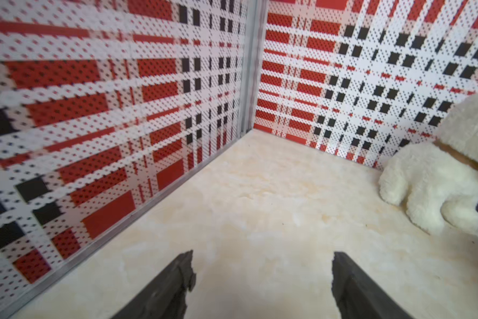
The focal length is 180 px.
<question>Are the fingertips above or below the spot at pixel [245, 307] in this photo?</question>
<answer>above</answer>
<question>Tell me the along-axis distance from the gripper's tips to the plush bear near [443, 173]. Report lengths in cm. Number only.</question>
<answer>19.0</answer>
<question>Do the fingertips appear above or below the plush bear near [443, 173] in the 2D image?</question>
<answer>below</answer>
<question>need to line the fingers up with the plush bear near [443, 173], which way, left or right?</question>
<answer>right</answer>
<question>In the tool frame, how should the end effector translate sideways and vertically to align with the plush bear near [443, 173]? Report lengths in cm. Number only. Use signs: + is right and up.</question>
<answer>29.7, -6.3</answer>
